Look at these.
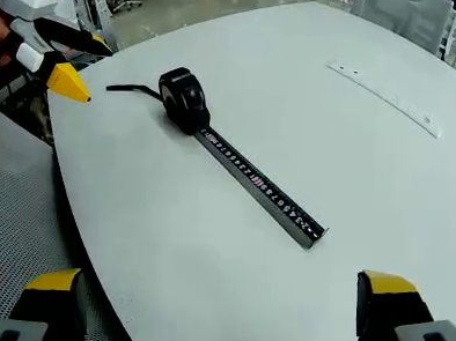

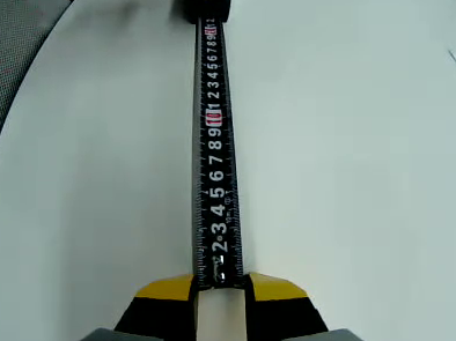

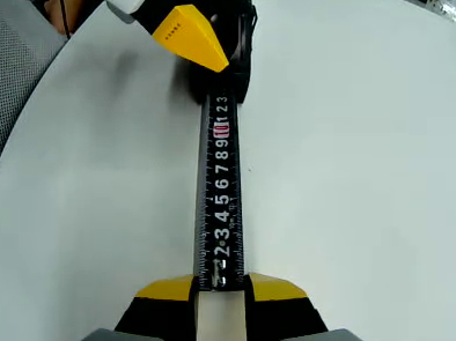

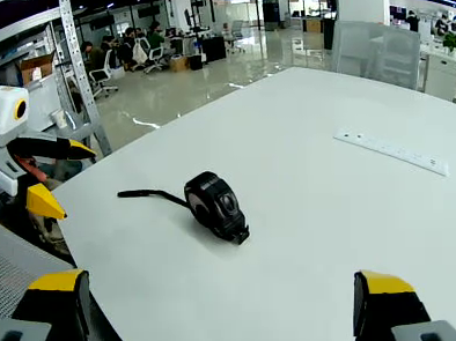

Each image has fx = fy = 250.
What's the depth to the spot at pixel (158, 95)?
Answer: 146.2 inches.
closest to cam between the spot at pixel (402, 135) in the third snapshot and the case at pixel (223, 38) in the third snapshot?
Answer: The case at pixel (223, 38) in the third snapshot.
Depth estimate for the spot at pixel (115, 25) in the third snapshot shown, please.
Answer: 10.6 inches.
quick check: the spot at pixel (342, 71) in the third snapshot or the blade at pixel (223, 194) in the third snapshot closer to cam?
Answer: The blade at pixel (223, 194) in the third snapshot.
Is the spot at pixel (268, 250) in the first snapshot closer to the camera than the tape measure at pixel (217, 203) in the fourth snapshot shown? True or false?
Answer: True.
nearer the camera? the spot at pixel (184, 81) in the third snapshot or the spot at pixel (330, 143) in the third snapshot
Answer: The spot at pixel (330, 143) in the third snapshot.
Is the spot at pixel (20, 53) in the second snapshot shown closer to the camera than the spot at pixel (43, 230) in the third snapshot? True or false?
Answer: False.
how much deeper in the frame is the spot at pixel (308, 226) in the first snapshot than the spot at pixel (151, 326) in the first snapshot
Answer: 1.9 inches.
